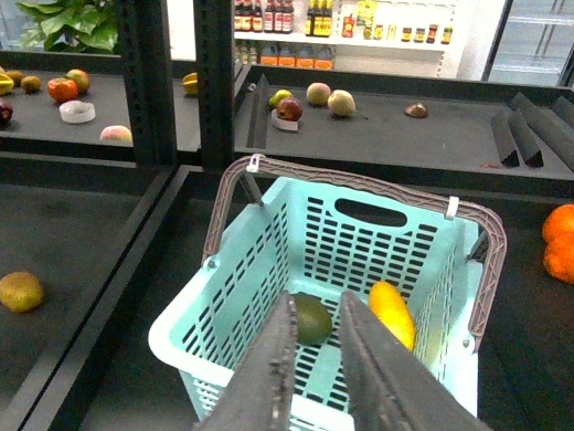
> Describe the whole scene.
A pale mint plastic basket with a brownish handle sits among dark display bins, holding a dark green, rounded item and a yellow one. Fruit and vegetables are scattered in the bins around it, and shelves of bottles and jars stand behind. A blurry dark gripper reaches in from the bottom edge.
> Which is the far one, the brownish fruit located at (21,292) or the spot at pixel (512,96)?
The spot at pixel (512,96) is farther.
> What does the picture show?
A pale mint basket holding a dark green item and a yellow one sits in a dark display stand, with more produce and bottles behind it.
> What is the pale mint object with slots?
A plastic shopping basket
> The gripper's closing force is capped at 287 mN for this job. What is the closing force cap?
287 mN
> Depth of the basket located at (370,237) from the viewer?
It's 0.673 metres away.
